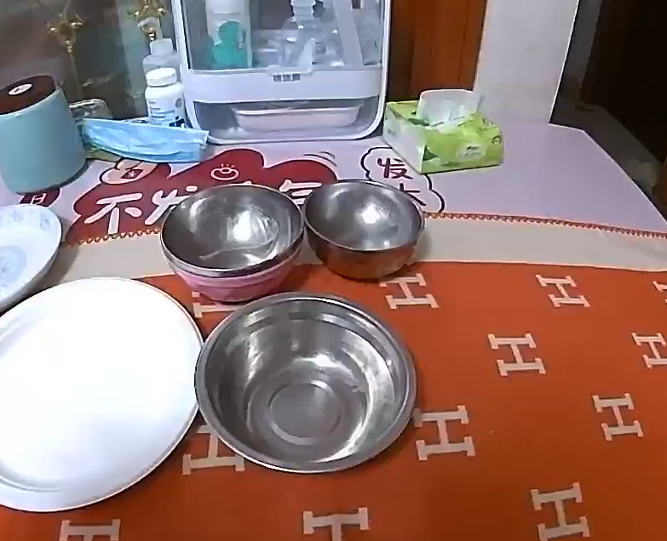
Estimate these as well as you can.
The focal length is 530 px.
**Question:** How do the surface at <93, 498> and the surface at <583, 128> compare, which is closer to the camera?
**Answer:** surface at <93, 498>

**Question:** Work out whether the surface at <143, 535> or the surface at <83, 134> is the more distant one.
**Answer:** surface at <83, 134>

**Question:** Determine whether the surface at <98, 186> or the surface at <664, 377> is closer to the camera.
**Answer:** surface at <664, 377>

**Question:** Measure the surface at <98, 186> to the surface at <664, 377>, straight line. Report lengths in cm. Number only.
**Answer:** 66.3

